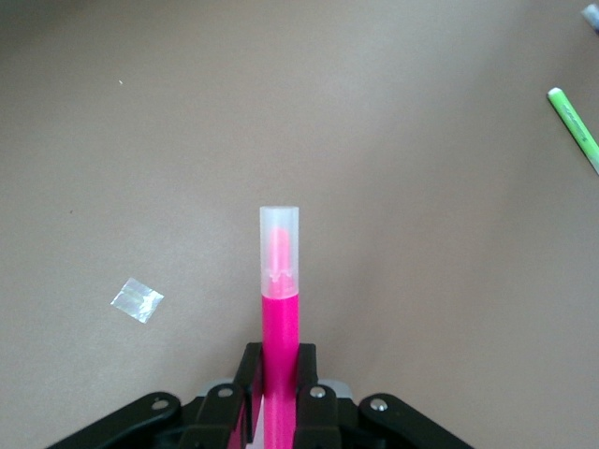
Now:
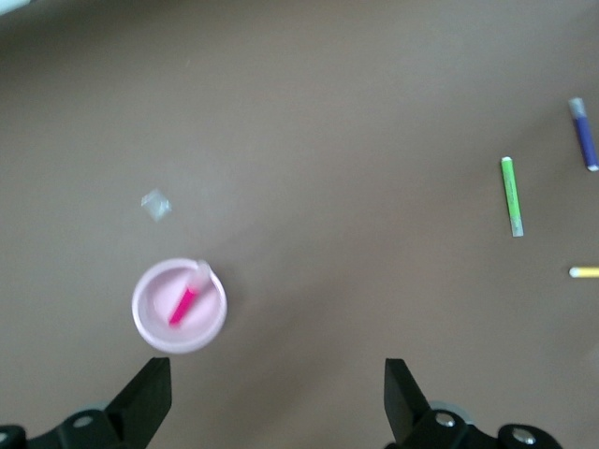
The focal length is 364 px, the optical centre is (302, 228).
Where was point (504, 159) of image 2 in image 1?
[551, 93]
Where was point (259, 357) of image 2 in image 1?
out of view
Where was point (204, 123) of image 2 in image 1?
[171, 156]
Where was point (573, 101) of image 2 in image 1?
[586, 10]
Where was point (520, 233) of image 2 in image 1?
out of view
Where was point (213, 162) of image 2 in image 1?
[203, 206]
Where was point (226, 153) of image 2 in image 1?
[218, 188]
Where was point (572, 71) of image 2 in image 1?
out of view
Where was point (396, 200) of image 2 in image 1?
[456, 180]
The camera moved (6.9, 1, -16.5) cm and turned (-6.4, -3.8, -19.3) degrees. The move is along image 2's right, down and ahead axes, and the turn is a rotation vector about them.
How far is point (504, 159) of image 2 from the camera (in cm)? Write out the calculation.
Same point in image 1: (551, 93)
Lens distortion: small
With the camera's turn undone = (551, 93) rotated by (6.4, 3.8, 19.3) degrees = (639, 141)
Shift in x = 639 - 504 = 135 px
Pixels from centre = 639 - 302 = 337 px
Depth = (focal length × move right - pixels from centre × move ahead) / shift = (364 × 6.9 - 337 × (-16.5)) / 135 = (2511.6 - (-5560.5)) / 135 = 8072.1 / 135 = 59.8 cm
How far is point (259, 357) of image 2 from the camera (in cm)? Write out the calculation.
Same point in image 1: out of view, so can't triangulate
Depth by eye ≈ 47.4 cm
